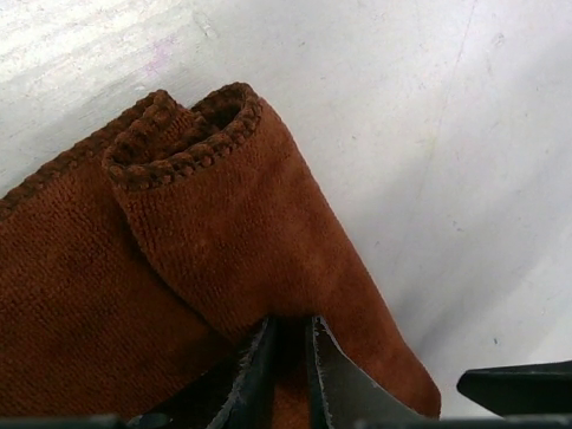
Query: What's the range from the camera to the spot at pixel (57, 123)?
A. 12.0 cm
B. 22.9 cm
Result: A
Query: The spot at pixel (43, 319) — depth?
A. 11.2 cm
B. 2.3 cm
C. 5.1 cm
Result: A
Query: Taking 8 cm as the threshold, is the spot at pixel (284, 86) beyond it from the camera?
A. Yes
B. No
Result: A
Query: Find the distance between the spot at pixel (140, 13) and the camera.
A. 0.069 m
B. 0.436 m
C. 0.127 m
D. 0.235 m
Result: C
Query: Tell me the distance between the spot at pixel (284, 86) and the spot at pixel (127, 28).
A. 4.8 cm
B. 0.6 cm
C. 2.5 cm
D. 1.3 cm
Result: A
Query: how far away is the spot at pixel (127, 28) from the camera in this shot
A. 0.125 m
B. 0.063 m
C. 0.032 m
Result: A
